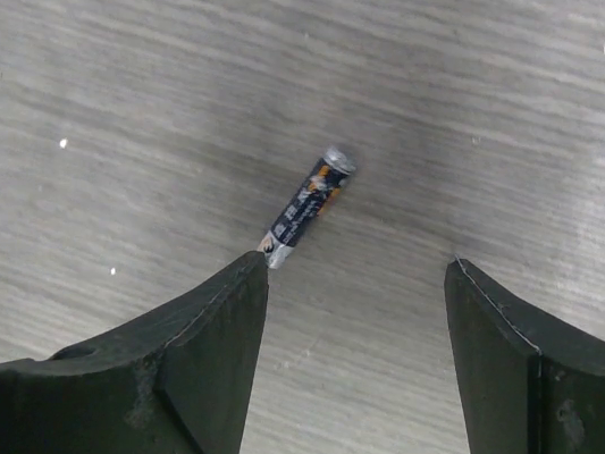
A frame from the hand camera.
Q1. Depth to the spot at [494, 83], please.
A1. Around 133 mm.

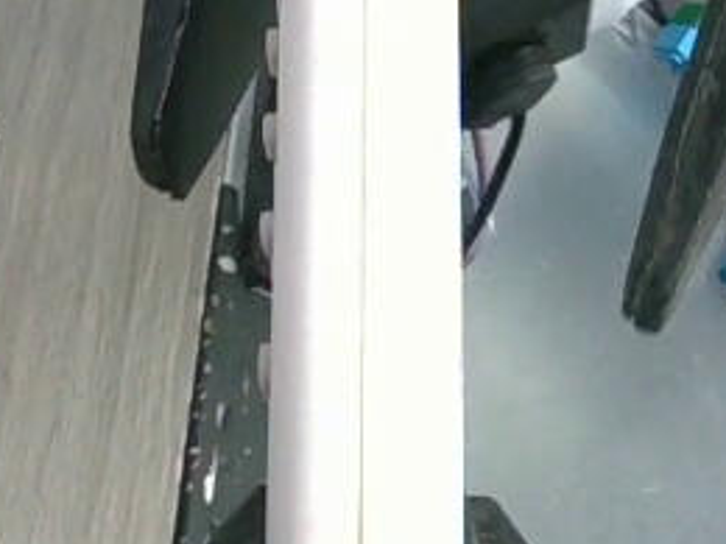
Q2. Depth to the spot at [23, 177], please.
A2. Around 433 mm.

